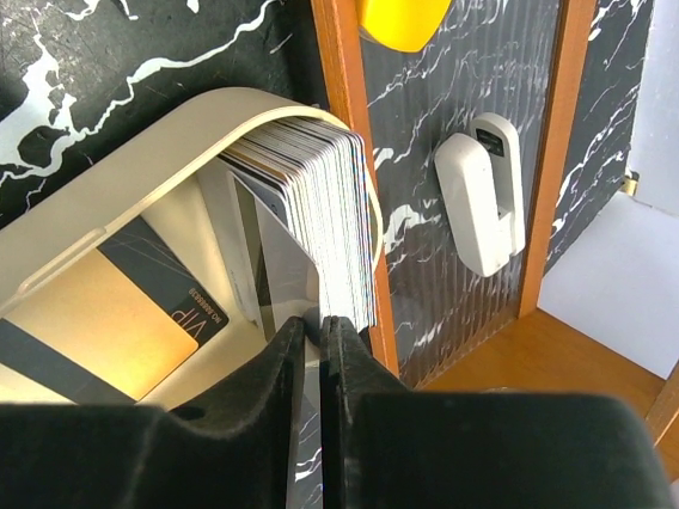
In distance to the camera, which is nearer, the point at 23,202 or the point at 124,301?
the point at 23,202

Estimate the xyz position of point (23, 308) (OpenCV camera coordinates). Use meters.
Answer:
(-0.103, 0.018, 0.152)

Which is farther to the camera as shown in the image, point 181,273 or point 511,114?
point 511,114

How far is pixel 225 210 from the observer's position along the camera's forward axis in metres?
0.164

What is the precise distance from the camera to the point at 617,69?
378 mm

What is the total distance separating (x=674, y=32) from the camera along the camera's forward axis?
40.3 cm

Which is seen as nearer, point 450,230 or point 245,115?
point 245,115

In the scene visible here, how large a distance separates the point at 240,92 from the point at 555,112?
224 millimetres

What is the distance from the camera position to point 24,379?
0.163 m

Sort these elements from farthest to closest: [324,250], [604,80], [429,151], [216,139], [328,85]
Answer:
[604,80]
[429,151]
[328,85]
[324,250]
[216,139]

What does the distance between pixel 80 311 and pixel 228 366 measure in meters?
0.066

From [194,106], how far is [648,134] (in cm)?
50.5

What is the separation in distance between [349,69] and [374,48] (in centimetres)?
4.1

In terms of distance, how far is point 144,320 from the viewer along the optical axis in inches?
7.25

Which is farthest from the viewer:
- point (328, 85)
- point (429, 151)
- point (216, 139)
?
point (429, 151)

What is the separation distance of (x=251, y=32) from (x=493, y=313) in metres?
0.328

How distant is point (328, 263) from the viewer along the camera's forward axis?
0.517ft

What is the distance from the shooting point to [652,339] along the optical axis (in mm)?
448

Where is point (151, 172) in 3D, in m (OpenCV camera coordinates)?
(-0.053, -0.023, 0.133)

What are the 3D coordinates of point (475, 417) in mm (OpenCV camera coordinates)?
(11, 13, 38)

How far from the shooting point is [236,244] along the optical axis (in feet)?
0.558

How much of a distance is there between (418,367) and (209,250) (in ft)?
0.795

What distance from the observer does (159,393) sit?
201mm
